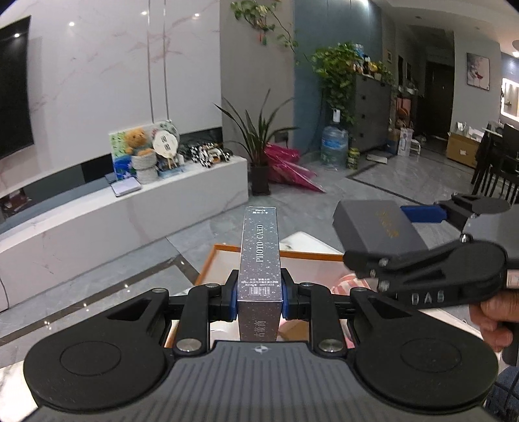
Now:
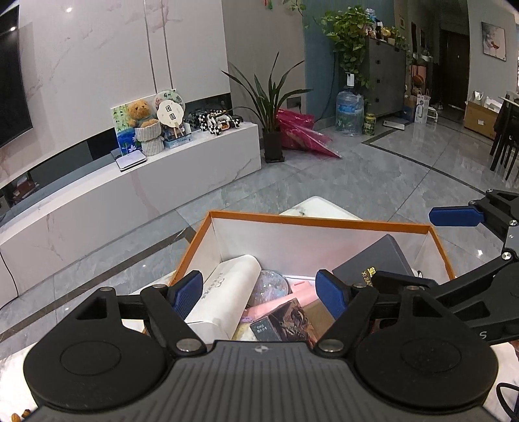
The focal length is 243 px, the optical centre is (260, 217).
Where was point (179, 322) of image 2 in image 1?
on the gripper
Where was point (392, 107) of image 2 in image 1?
[376, 141]
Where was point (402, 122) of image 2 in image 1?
[385, 156]
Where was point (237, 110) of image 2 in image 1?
[228, 144]
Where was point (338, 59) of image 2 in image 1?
[325, 96]
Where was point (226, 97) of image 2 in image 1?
[218, 131]
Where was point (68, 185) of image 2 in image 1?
[63, 205]
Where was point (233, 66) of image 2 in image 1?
[226, 100]
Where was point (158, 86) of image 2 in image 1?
[155, 116]
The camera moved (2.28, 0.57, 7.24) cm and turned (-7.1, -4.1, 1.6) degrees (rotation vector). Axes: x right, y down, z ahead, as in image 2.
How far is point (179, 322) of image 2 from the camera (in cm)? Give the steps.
Match in image 1: it moves with the camera, so can't triangulate
Depth by eye: about 7.1 cm
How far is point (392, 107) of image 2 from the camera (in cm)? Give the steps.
Match in image 1: (376, 141)
Lens distortion: too large to triangulate
Depth by eye: about 232.4 cm
